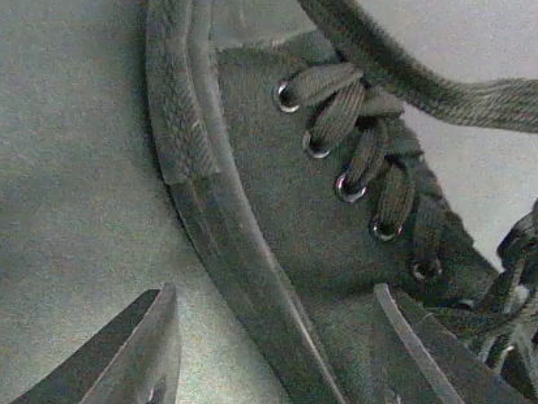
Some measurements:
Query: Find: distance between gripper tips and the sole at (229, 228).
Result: 5.2 cm.
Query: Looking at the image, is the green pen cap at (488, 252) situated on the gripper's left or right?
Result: I can't tell, because I don't see any green pen cap.
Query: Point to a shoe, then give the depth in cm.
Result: (283, 202), 14.8 cm
